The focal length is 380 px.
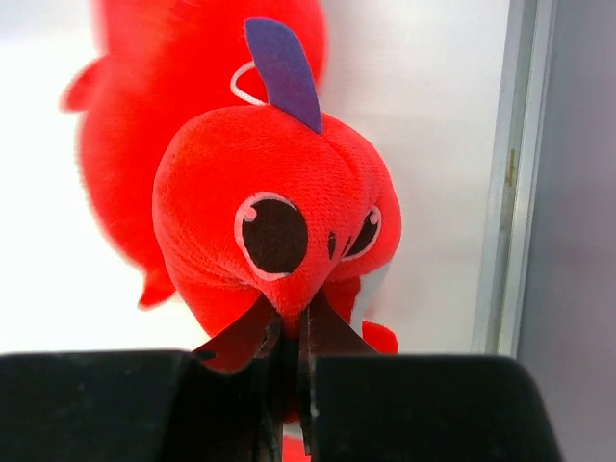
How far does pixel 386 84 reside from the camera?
24.7cm

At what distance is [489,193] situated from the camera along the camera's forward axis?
252 millimetres

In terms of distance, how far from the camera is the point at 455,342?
0.261 m

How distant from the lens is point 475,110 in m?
0.248

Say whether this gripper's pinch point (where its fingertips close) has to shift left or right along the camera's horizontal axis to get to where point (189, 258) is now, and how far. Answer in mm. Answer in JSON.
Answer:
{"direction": "left", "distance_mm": 33}

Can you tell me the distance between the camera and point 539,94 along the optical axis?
25.5 cm

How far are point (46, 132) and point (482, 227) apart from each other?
0.987 feet

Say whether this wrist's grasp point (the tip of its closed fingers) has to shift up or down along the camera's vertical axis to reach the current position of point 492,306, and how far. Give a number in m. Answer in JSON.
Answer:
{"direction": "down", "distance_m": 0.031}

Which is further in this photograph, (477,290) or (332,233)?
(477,290)

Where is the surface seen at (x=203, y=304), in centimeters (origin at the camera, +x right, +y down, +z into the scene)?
(-3.8, 2.5, 13.4)

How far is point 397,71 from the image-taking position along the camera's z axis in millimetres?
246

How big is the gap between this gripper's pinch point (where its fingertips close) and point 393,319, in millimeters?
133

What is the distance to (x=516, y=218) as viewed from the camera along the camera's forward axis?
253 mm

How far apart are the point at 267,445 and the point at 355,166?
0.081m

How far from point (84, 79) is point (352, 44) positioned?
174 mm

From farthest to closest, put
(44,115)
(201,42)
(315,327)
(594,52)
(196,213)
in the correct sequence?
(44,115), (594,52), (201,42), (196,213), (315,327)

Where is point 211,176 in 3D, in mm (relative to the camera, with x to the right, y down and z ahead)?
(-30, -17, 114)

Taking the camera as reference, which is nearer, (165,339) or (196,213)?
(196,213)

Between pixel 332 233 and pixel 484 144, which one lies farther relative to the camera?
pixel 484 144

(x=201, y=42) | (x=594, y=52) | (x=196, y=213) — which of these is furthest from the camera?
(x=594, y=52)

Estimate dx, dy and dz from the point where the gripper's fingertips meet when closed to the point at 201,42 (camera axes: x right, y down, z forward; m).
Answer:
(-0.055, -0.125, 0.061)

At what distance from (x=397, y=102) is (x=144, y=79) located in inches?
6.13

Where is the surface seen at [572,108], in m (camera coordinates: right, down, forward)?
(0.169, -0.081, 0.242)

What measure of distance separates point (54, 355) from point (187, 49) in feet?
0.707

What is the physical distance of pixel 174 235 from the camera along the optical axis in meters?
0.119

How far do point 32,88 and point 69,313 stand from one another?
155mm

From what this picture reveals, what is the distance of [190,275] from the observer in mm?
128
